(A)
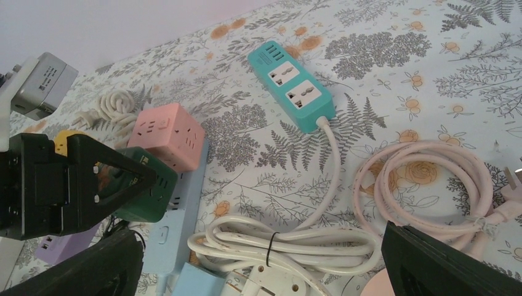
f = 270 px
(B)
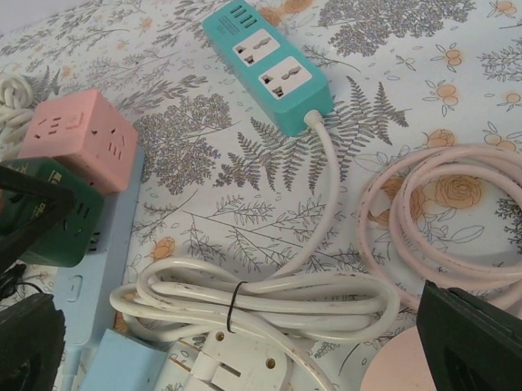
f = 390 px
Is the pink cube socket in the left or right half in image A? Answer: left
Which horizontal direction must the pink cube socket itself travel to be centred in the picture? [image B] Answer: right
